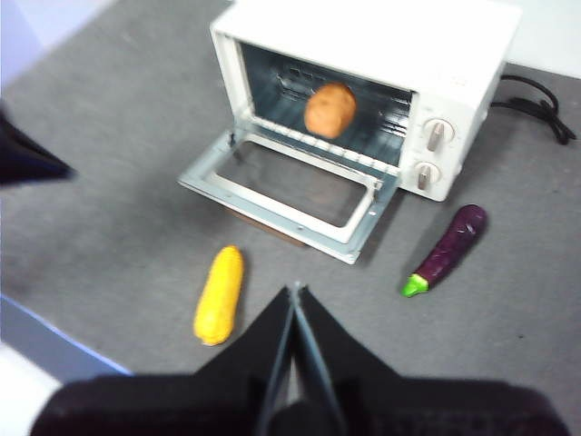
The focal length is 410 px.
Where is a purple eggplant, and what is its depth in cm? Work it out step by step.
Position in the image: (468, 222)
Endpoints: (418, 293), (480, 207)
Size in the image = sqrt((480 - 418)^2 + (293 - 207)^2) = 106 px
Actual size: about 14.8 cm
Depth = focal length * actual size / size in the image = 410 * 14.8 / 106 = 57.2 cm
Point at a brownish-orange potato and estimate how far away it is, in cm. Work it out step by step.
Position in the image: (329, 111)
Endpoints: (321, 136), (339, 83)
Size in the image = sqrt((339 - 321)^2 + (136 - 83)^2) = 56 px
Actual size: about 7.7 cm
Depth = focal length * actual size / size in the image = 410 * 7.7 / 56 = 56.4 cm
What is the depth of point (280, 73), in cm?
70.3
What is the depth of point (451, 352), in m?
0.494
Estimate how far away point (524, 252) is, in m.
0.562
